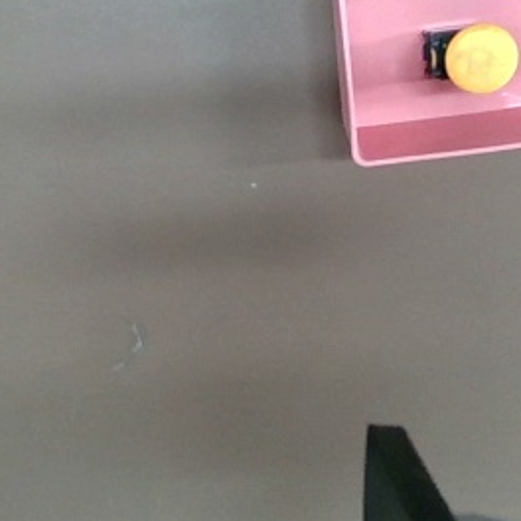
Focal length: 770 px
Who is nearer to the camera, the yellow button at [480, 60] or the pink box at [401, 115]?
The yellow button.
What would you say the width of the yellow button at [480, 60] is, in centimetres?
~4.0 cm.
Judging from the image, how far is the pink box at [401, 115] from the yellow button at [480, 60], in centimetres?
~9.6 cm.
